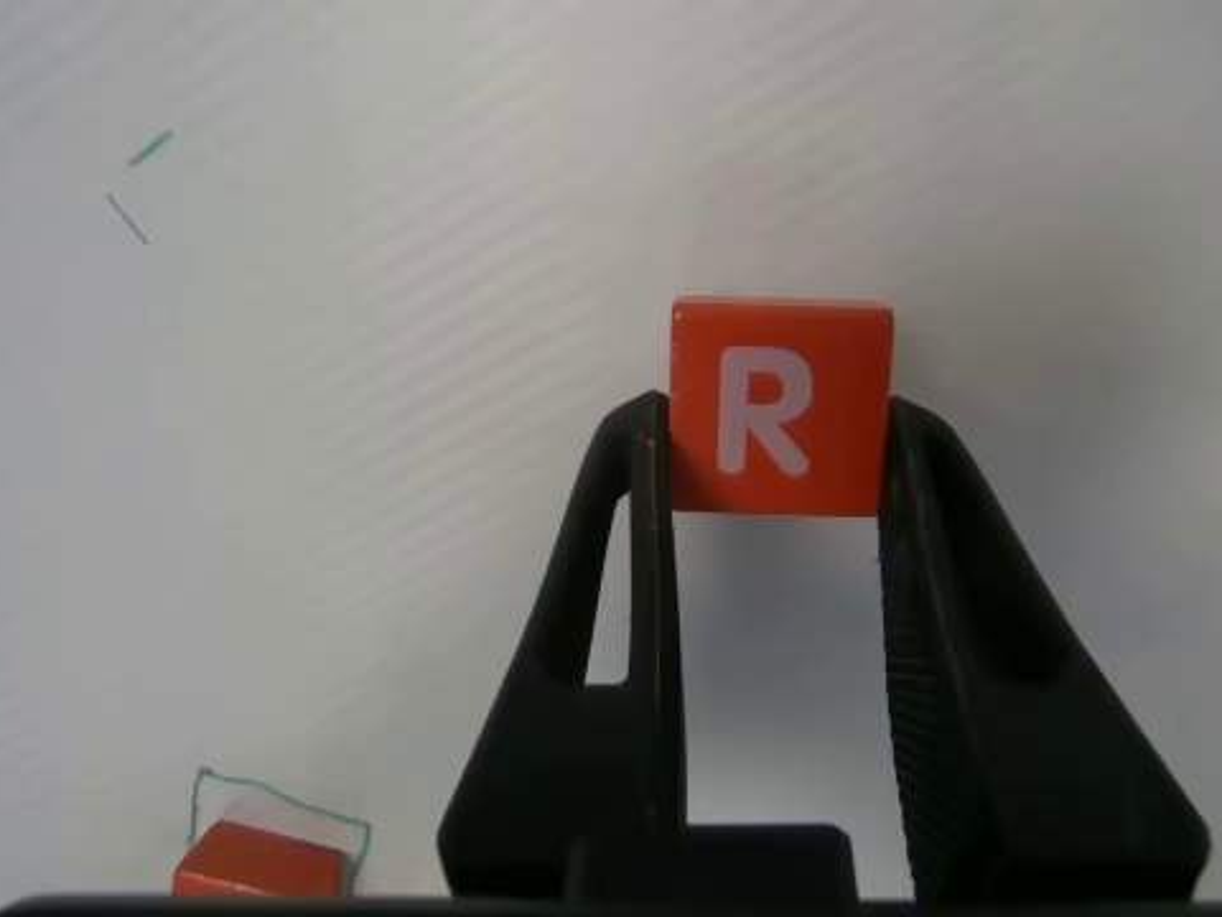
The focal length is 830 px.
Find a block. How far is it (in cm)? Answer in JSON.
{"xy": [782, 360], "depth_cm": 11.4}
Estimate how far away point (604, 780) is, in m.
0.070
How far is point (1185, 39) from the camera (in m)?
0.130
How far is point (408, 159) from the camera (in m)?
0.141
